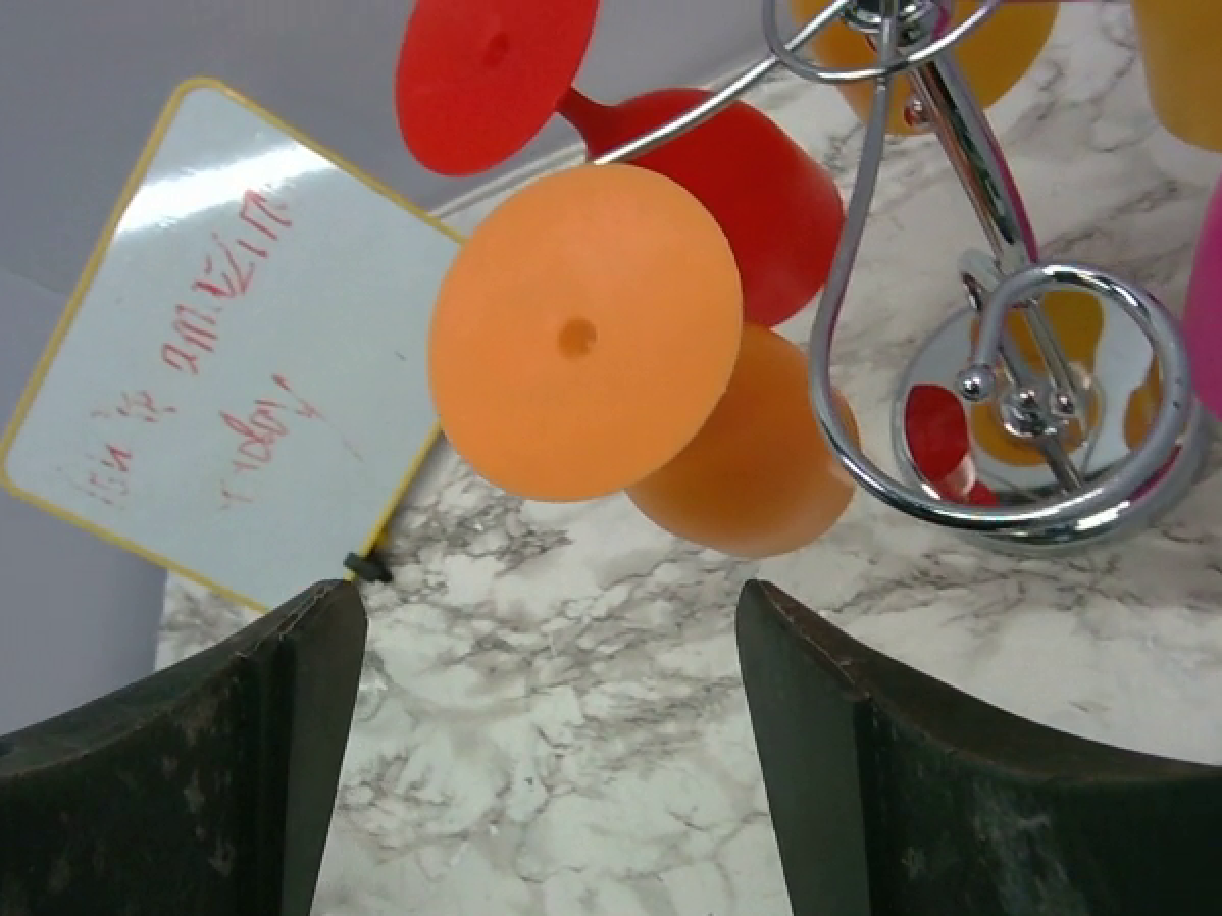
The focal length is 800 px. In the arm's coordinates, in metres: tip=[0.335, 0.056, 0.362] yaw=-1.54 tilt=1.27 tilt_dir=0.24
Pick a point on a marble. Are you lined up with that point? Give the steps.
Marble: pixel (551, 812)
Where the gripper would land if it went straight down: (945, 704)
Error right in the picture: about -0.259 m
Error up in the picture: about -0.057 m
Picture right, in the arm's axes = (cos(yaw), sin(yaw)) = (cos(-1.54), sin(-1.54)) = (0.031, -1.000)
Picture up, in the arm's axes = (-sin(yaw), cos(yaw)) = (1.000, 0.031)
Move = error right * picture right + error up * picture up = -0.259 * (0.031, -1.000) + (-0.057) * (1.000, 0.031) = (-0.065, 0.257) m
Target = tip + move = (0.335, 0.056) + (-0.065, 0.257) = (0.270, 0.313) m
Length of the move = sqrt((-0.065)^2 + 0.257^2) = 0.265 m
Lined up (within 0.02 m)? 0.265 >= 0.02, so no
